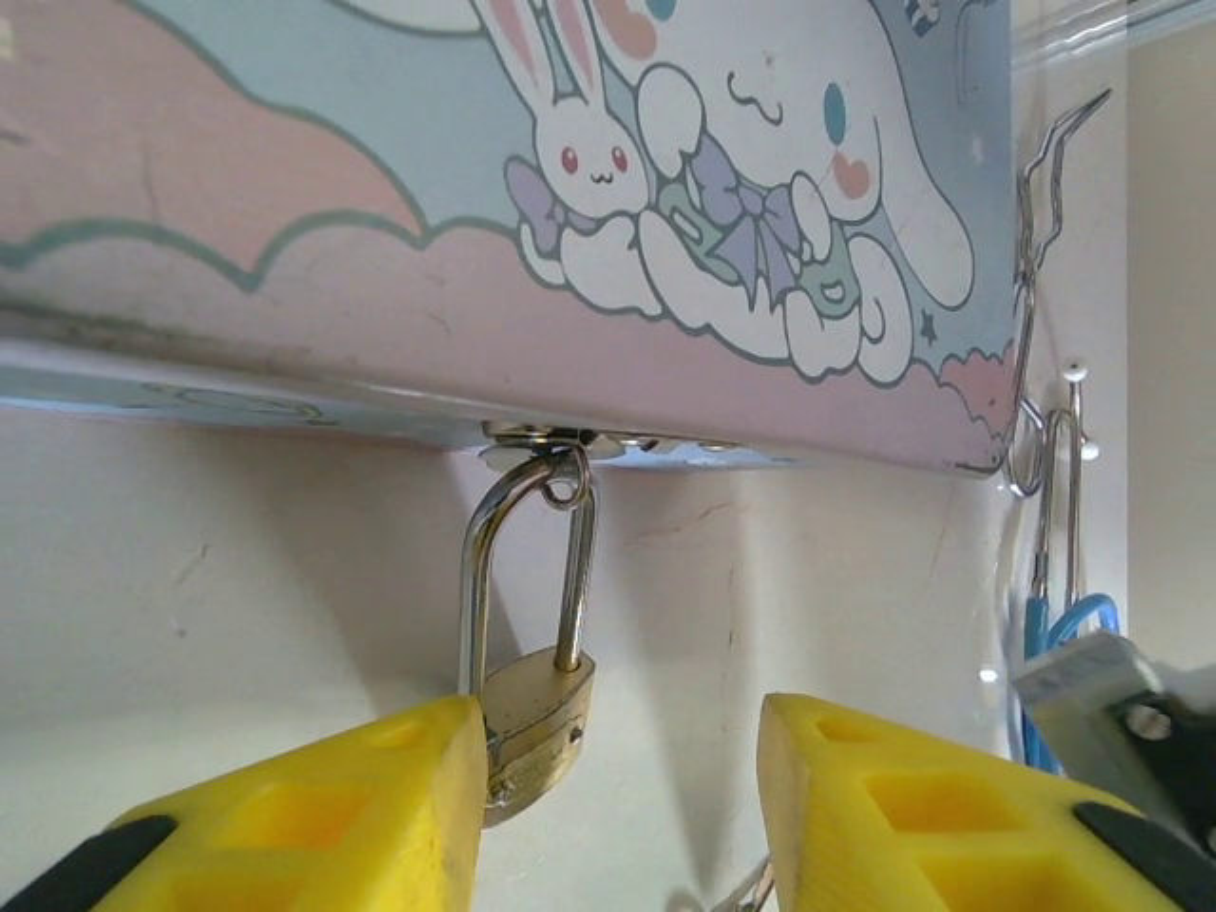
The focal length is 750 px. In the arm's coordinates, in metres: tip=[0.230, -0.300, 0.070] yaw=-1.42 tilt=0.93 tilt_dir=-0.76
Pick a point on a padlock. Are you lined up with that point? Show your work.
Padlock: pixel (536, 713)
Spot straight below the gripper: (393, 670)
Gap right in the image ~ 0.015 m
Gap up in the image ~ -0.006 m
Image right, in the arm's axes = (cos(yaw), sin(yaw)) = (cos(-1.42), sin(-1.42)) = (0.150, -0.989)
Image up, in the arm's axes = (-sin(yaw), cos(yaw)) = (0.989, 0.150)
Move = gap right * image right + gap up * image up = 0.015 * (0.150, -0.989) + (-0.006) * (0.989, 0.150) = (-0.004, -0.016) m
Goal = tip + move = (0.230, -0.300) + (-0.004, -0.016) = (0.226, -0.316) m
Distance to move = sqrt((-0.004)**2 + (-0.016)**2) = 0.016 m
Lined up (within 0.02 m)? 0.016 < 0.02, so yes
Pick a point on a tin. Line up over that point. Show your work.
Tin: pixel (382, 228)
Spot straight below the gripper: (393, 670)
Gap right in the image ~ -0.042 m
Gap up in the image ~ 0.048 m
Image right, in the arm's axes = (cos(yaw), sin(yaw)) = (cos(-1.42), sin(-1.42)) = (0.150, -0.989)
Image up, in the arm's axes = (-sin(yaw), cos(yaw)) = (0.989, 0.150)
Move = gap right * image right + gap up * image up = -0.042 * (0.150, -0.989) + 0.048 * (0.989, 0.150) = (0.041, 0.049) m
Goal = tip + move = (0.230, -0.300) + (0.041, 0.049) = (0.271, -0.251) m
Distance to move = sqrt(0.041**2 + 0.049**2) = 0.064 m
Already lined up (within 0.02 m)? 0.064 >= 0.02, so no
